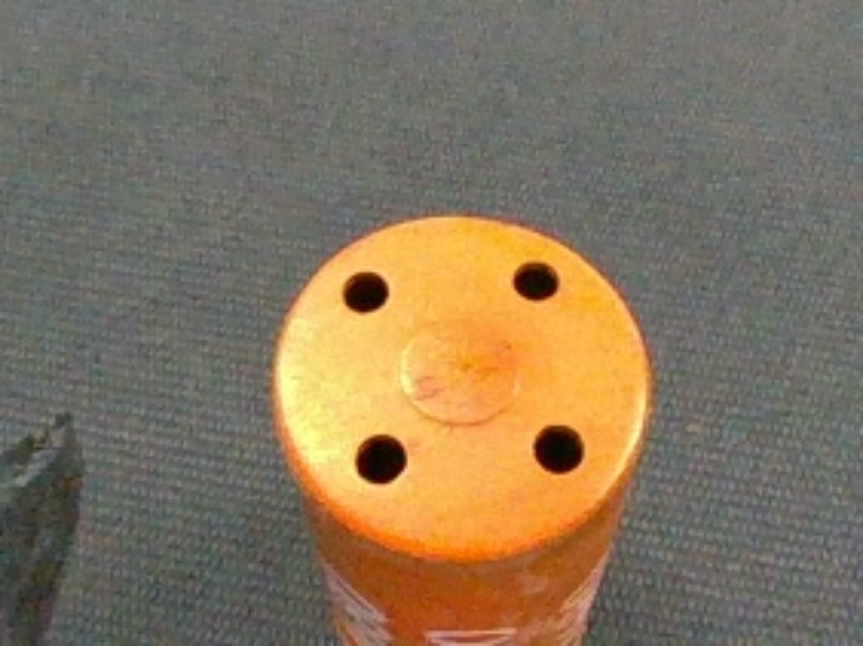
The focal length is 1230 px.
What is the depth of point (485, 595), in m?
0.14
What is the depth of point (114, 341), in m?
0.24
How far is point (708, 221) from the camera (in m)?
0.26
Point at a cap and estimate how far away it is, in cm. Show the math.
Location: (463, 463)
Edges: (304, 508), (649, 409)
Size in the image = √((649 - 304)² + (508 - 409)²) = 359 px
Actual size ≈ 4.2 cm
Distance from the camera = focal length · actual size / size in the image = 1230 · 4.2 / 359 = 14.4 cm
